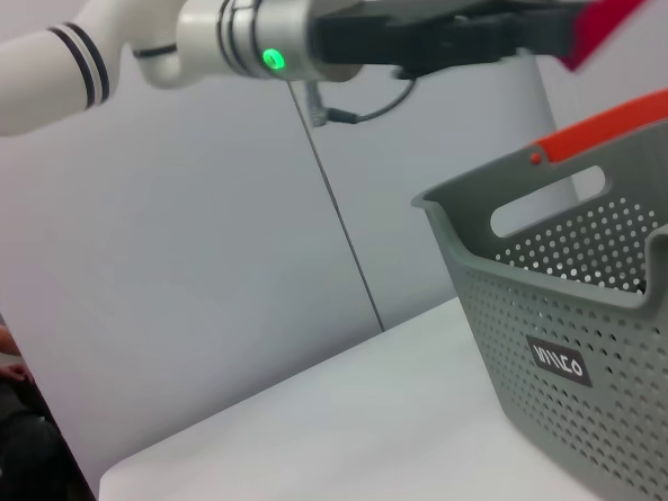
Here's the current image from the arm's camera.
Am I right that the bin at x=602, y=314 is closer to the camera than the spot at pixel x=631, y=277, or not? Yep.
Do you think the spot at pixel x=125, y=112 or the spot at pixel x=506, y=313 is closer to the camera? The spot at pixel x=506, y=313.
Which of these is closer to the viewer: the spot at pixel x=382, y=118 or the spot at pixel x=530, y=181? The spot at pixel x=530, y=181.
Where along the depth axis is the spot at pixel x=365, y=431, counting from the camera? 24.8in.
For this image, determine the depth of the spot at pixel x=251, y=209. 32.4in.
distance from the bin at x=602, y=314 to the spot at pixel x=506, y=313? 4.2in.
